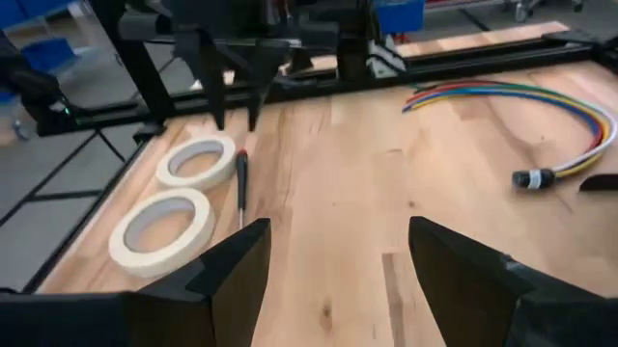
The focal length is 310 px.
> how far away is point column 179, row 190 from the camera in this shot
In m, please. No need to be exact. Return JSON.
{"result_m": 0.4}
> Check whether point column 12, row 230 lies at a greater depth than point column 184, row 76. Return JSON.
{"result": false}
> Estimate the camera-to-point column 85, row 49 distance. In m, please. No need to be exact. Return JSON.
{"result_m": 3.8}
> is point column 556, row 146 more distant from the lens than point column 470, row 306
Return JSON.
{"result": true}
